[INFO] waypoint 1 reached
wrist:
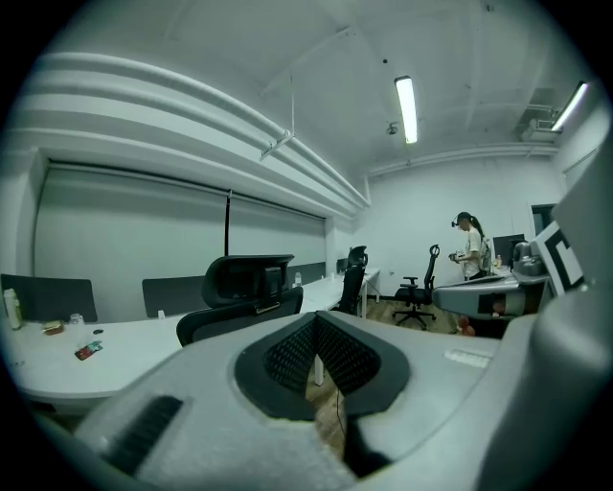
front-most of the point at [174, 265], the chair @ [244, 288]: chair @ [244, 288]
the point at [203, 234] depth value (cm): 110.7
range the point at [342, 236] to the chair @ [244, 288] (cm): 252.1
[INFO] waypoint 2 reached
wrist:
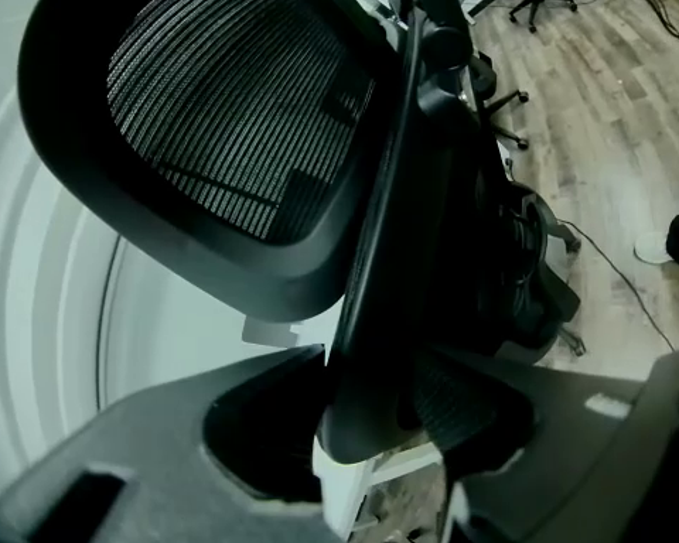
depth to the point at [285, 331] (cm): 92.2
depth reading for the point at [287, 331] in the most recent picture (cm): 92.9
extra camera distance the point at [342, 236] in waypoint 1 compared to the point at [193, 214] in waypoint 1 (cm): 172.9
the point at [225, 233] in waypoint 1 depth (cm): 127.3
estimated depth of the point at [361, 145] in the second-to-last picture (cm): 235.4
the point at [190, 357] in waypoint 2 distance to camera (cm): 102.0
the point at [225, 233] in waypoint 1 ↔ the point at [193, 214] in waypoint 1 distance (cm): 33.7
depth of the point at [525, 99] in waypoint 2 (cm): 75.6
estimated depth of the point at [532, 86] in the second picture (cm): 71.1
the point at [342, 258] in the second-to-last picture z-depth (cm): 267.9
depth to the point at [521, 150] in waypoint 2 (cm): 82.7
